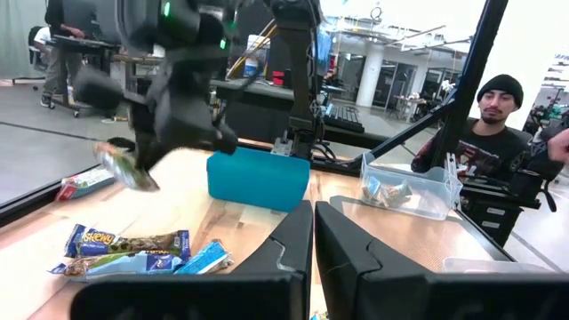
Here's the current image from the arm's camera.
real distance the person at (490, 133) to pixel (299, 52) (cm): 96.8
real distance pixel (348, 138) to pixel (405, 102) (cm): 290.4
real distance pixel (80, 192) to the bar at (124, 167) (cm): 16.6
real distance pixel (308, 164) to pixel (97, 176) (cm): 38.6
sensor-to-person at (490, 133) distance (cm): 114.8
the bar at (124, 167) depth (cm): 36.4
depth to pixel (308, 164) (cm): 59.5
